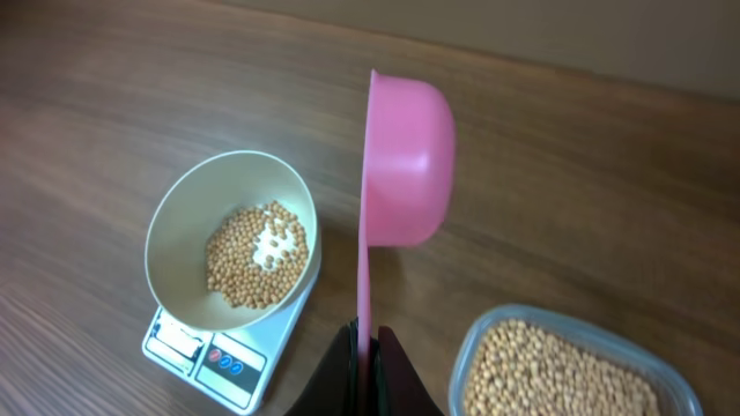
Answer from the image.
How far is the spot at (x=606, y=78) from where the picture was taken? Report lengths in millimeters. 421 mm
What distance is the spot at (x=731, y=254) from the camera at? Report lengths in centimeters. 34.0 cm
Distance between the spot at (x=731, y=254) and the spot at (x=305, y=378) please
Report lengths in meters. 0.417 m
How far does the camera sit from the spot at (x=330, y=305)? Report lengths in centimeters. 39.6 cm
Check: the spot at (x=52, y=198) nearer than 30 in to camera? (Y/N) Y
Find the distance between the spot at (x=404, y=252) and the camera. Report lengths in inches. 15.8 in
